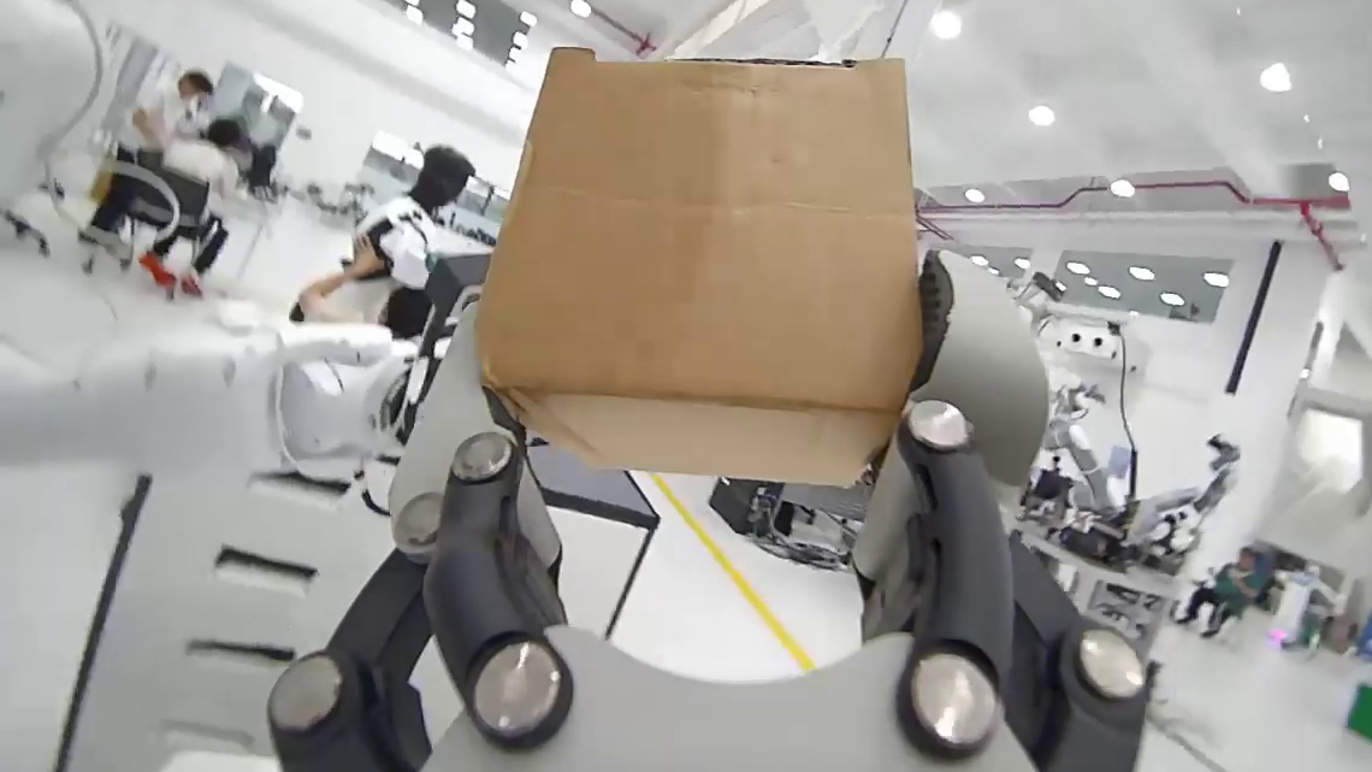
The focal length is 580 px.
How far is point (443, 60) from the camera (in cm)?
618.7
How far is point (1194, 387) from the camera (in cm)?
524.0
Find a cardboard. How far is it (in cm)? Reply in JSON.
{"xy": [703, 296], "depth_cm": 10.3}
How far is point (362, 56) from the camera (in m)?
5.717
